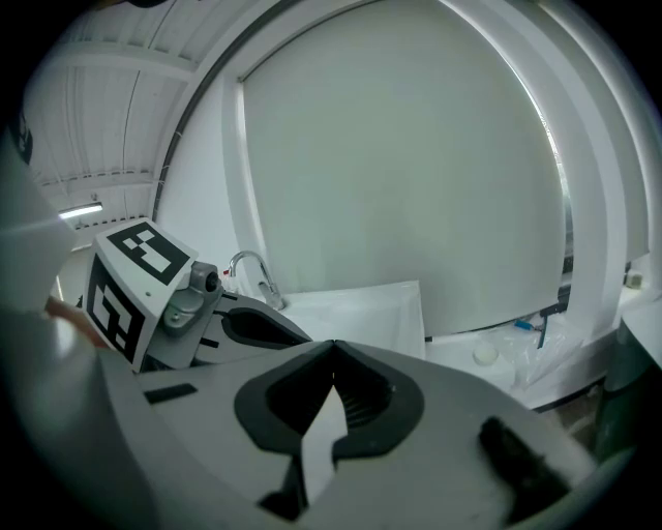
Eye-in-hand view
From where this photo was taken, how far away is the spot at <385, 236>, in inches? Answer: 24.1 in.
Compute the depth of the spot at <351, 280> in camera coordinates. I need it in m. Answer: 0.711 m.
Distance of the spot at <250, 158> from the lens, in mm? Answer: 793 mm.
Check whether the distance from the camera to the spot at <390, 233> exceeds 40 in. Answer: Nope.
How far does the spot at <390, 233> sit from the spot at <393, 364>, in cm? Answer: 59.9 cm.
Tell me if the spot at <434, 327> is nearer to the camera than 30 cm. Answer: Nope.
